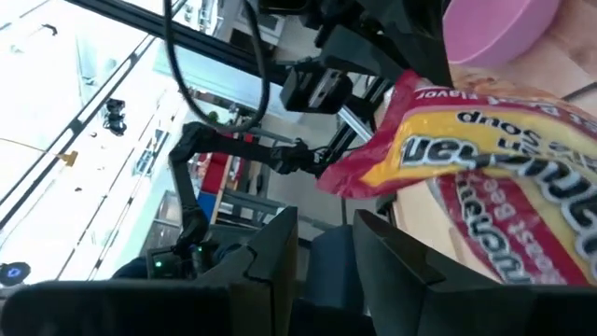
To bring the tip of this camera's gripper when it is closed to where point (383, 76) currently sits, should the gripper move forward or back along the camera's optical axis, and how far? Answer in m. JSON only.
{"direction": "forward", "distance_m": 0.069}

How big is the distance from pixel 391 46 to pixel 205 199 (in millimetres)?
3289

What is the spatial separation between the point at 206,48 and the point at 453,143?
632 mm

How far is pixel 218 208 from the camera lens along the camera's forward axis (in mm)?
3310

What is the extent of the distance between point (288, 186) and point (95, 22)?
2.788 metres

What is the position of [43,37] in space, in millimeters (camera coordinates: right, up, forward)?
(-2425, 1252, 2850)

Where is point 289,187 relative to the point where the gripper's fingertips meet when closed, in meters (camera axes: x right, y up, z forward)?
(-0.127, -0.201, 3.733)

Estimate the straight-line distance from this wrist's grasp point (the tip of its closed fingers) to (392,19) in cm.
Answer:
12.3

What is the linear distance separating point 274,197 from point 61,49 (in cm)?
278.7

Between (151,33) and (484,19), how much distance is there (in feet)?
1.921

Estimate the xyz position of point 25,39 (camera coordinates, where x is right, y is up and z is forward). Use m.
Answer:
(-2.441, 1.162, 2.688)

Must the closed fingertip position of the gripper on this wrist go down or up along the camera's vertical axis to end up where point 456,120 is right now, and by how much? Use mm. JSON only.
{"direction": "up", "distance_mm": 36}

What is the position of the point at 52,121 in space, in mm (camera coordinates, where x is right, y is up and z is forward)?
(-2527, 493, 3079)

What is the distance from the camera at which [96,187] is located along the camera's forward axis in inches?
154.23

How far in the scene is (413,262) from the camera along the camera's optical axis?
6.6 cm

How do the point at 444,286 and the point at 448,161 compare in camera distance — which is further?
the point at 448,161

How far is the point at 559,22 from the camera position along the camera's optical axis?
354 millimetres

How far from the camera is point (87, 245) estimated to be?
3.796 m

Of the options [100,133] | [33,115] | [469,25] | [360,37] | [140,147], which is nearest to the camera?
[360,37]

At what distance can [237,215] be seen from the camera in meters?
3.753

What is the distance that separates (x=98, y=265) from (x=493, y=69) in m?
4.606

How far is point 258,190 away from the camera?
12.949ft

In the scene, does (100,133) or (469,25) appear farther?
(100,133)

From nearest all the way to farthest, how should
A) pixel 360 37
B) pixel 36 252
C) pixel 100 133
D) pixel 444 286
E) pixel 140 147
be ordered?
pixel 444 286 → pixel 360 37 → pixel 36 252 → pixel 100 133 → pixel 140 147

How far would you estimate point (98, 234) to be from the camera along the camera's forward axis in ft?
12.718

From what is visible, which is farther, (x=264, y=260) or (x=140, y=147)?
(x=140, y=147)

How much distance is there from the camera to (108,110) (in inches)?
151.16
